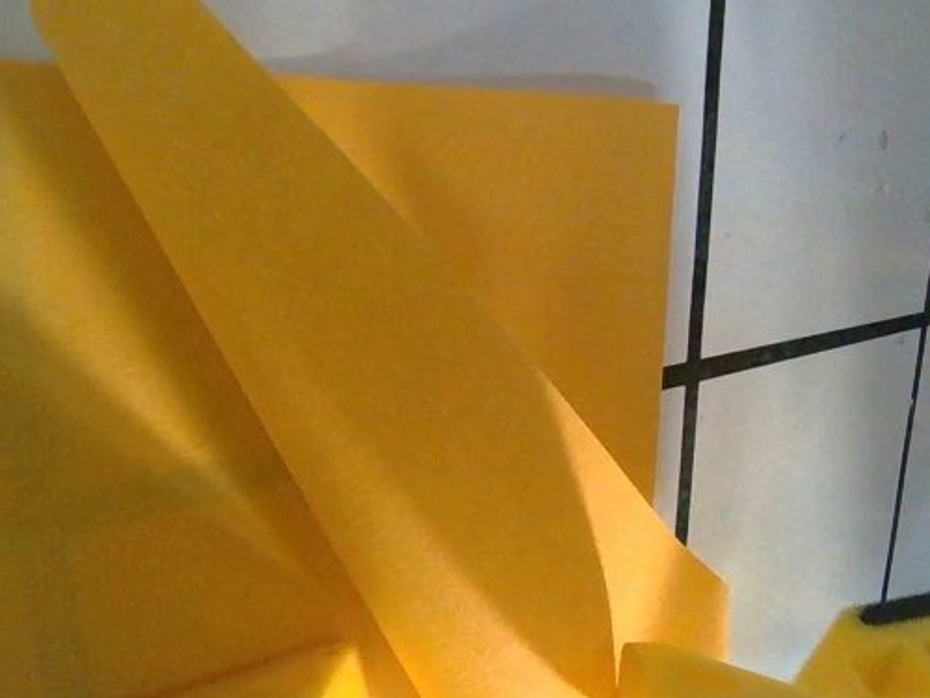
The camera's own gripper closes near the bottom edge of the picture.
[request] left or right of the gripper, the paper at (350, 421)?
[reply] left
[request] In this wrist-cam shot, should you move up or down to point straight at the paper at (350, 421)?
[reply] up
